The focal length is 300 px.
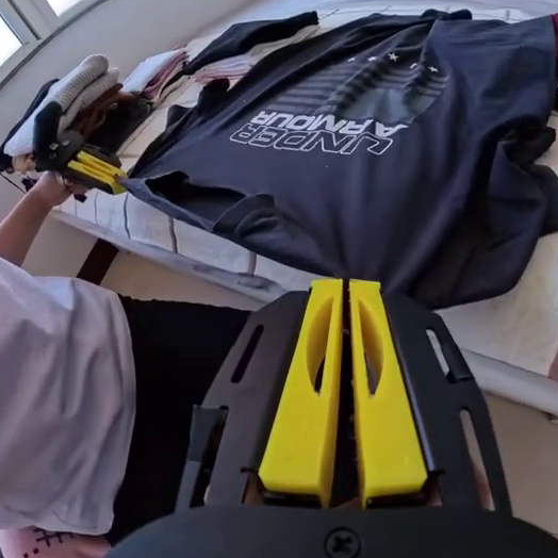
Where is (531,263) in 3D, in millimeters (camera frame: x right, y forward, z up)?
(224, 205, 22)

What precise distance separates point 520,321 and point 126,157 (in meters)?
0.847

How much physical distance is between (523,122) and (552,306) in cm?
22.5

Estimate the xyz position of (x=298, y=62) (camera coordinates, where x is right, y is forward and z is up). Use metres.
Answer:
(0.018, 0.568, 0.473)

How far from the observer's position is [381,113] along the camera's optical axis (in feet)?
1.228

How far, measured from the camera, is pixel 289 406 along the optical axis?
70 millimetres

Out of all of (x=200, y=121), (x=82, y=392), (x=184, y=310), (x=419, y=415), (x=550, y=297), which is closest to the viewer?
(x=419, y=415)

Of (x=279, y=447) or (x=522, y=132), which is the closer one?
(x=279, y=447)

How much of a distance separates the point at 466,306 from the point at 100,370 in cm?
42.5

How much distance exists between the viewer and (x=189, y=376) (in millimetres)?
388

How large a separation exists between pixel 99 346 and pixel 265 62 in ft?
2.104

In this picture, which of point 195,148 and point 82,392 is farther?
point 195,148

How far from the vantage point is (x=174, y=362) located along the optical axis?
15.61 inches

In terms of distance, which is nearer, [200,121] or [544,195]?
[544,195]

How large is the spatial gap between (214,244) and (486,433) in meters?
0.425

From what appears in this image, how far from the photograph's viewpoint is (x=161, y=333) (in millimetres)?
423

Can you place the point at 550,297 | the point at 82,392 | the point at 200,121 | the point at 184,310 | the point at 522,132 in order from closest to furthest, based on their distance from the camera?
the point at 550,297 < the point at 522,132 < the point at 82,392 < the point at 184,310 < the point at 200,121

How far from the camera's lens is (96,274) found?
158.4cm

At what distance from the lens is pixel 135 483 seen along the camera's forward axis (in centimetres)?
31.6

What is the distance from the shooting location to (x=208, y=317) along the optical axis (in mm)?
438

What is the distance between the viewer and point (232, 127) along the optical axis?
506mm

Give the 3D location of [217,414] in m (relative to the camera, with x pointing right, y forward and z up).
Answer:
(-0.017, 0.072, -0.034)

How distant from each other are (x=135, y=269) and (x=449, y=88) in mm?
1529
